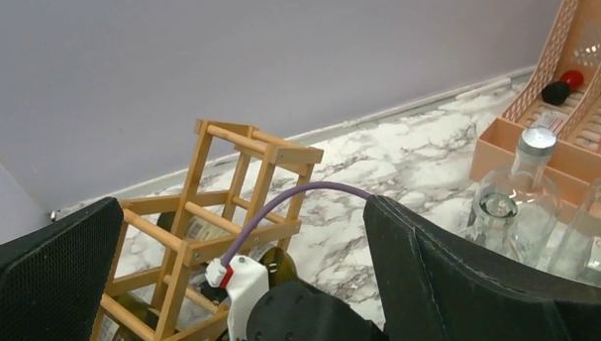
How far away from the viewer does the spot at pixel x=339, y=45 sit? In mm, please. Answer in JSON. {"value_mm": 751}
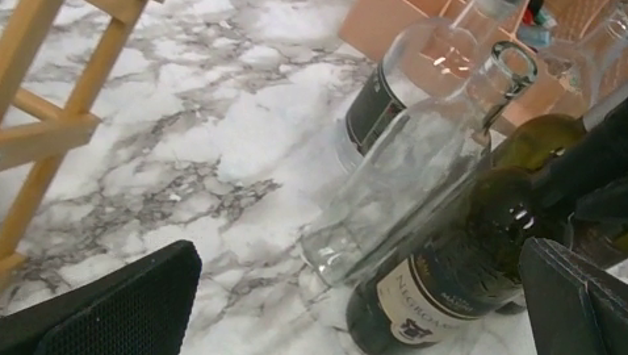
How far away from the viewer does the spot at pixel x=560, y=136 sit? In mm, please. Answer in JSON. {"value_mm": 357}
